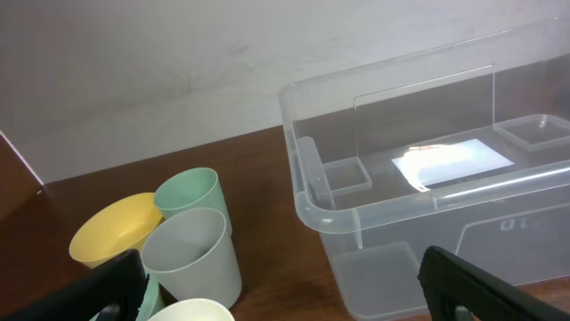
Looking at this photo, what's the depth of pixel (x=97, y=189)? I need it in mm.
=> 572 millimetres.
Please determine how far apart pixel (x=97, y=189) and pixel (x=290, y=35) are. I need it in mm.
=> 483 millimetres.
What is the depth value of pixel (x=93, y=81)? I need it in mm.
=> 557 millimetres.
Which sits in front relative to the camera, pixel (x=41, y=18) or pixel (x=44, y=283)?
=> Pixel (x=44, y=283).
What distance is pixel (x=290, y=35) from the camera at? I need it in mm.
=> 534 millimetres.
how far between pixel (x=93, y=81) and pixel (x=511, y=98)
I need it in mm.
=> 712 millimetres.
